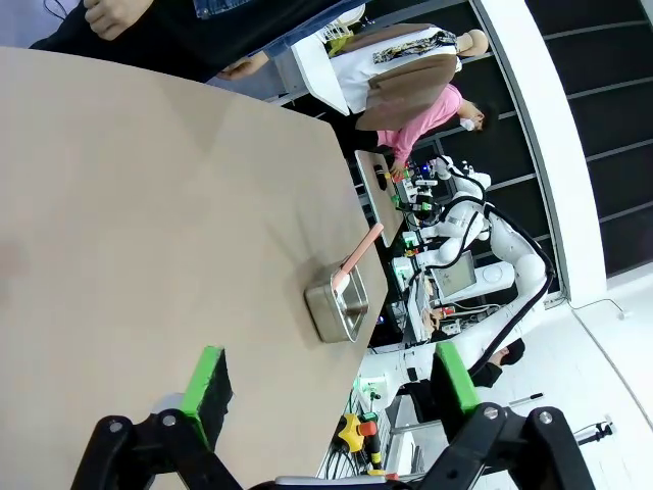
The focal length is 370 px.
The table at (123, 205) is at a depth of 0.31 m.
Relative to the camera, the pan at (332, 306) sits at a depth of 0.60 m.
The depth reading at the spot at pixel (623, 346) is 2.91 m.
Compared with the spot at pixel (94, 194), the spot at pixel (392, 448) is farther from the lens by 0.97 m.
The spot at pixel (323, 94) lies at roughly 1.32 m from the camera.
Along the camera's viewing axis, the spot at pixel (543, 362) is 3.37 m out.
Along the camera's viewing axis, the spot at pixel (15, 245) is 0.20 m out.
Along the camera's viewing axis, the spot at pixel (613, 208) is 3.63 m out.
